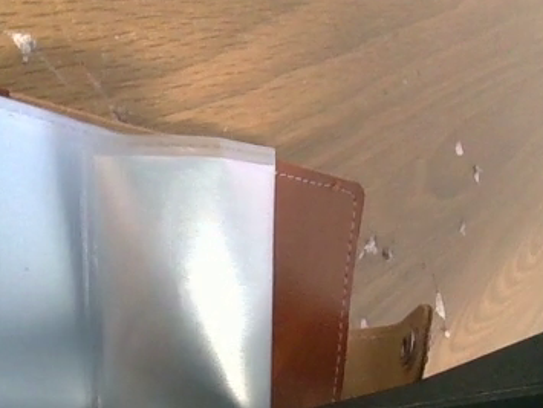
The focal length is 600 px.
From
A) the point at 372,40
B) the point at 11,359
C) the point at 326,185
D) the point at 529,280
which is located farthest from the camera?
the point at 529,280

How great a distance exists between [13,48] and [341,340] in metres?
0.110

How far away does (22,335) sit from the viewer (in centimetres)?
8.4

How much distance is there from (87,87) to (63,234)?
1.15 inches

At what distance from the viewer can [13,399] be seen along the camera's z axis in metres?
0.082

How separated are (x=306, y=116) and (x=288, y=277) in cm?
4.4

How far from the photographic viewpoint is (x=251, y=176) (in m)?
0.095

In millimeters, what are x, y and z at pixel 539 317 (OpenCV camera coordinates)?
(146, 63, 344)

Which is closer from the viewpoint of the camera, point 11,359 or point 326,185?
point 11,359

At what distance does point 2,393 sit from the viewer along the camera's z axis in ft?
0.265

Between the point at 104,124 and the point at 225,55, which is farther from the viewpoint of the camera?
the point at 225,55

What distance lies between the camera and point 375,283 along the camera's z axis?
0.190 m

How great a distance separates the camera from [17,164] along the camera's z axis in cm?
8.4

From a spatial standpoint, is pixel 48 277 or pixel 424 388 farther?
pixel 424 388

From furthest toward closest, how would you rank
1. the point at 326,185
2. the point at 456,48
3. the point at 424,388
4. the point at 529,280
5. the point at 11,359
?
the point at 529,280
the point at 456,48
the point at 326,185
the point at 424,388
the point at 11,359

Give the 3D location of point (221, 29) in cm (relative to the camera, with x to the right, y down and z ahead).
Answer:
(-1.1, -3.8, 13.4)

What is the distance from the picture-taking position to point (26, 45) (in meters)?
0.095

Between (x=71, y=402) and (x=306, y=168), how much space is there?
84 mm

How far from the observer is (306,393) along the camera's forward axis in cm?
14.7

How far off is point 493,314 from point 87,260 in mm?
231

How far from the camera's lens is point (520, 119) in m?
0.315

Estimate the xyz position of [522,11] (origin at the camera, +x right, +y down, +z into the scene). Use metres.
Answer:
(0.119, -0.091, 0.316)

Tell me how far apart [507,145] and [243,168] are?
231 mm
